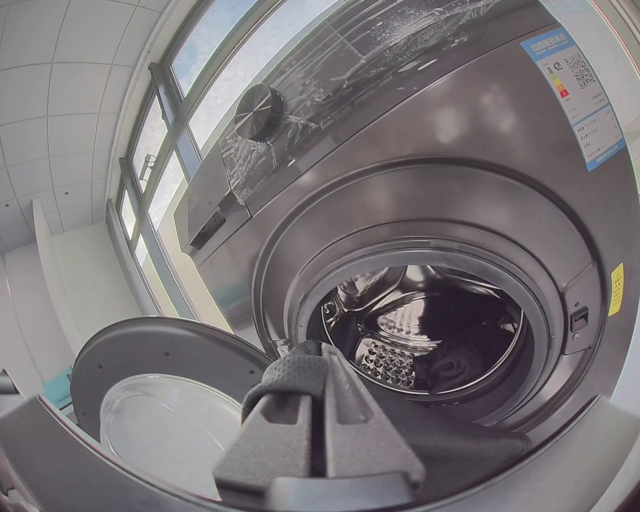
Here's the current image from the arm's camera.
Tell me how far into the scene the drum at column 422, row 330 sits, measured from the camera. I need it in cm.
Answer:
50.4 centimeters
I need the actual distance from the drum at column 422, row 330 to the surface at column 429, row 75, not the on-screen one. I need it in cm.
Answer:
55.4 centimeters
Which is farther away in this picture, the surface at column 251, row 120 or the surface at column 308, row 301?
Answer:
the surface at column 308, row 301
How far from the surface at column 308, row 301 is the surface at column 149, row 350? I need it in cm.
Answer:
25.1 centimeters
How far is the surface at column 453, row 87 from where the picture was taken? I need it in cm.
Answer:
10.0 centimeters
